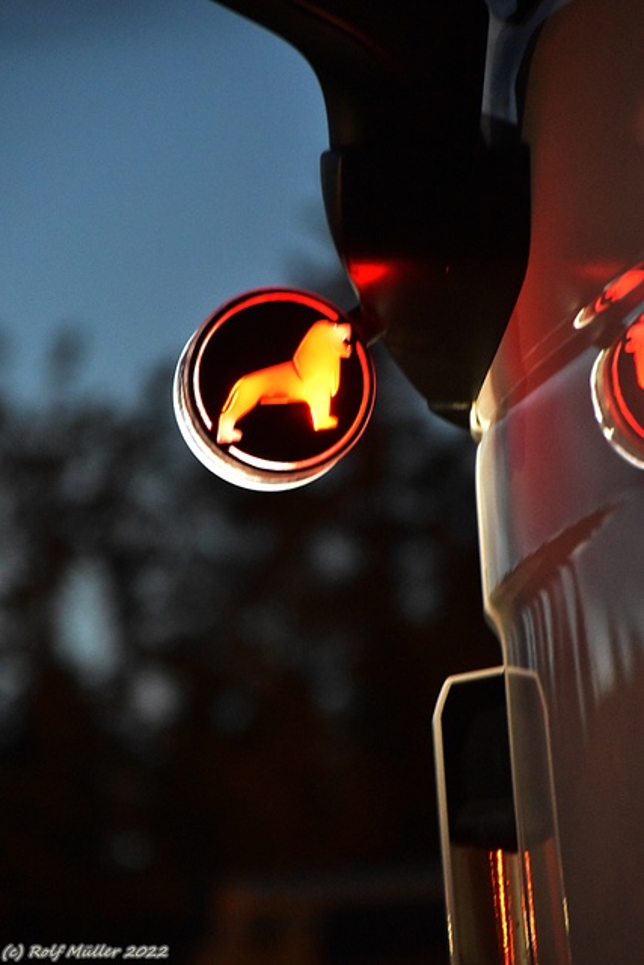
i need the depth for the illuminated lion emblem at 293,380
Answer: Around 69.4cm.
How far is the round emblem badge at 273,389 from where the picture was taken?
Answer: Around 69.1cm.
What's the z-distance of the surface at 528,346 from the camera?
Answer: Around 71.0cm.
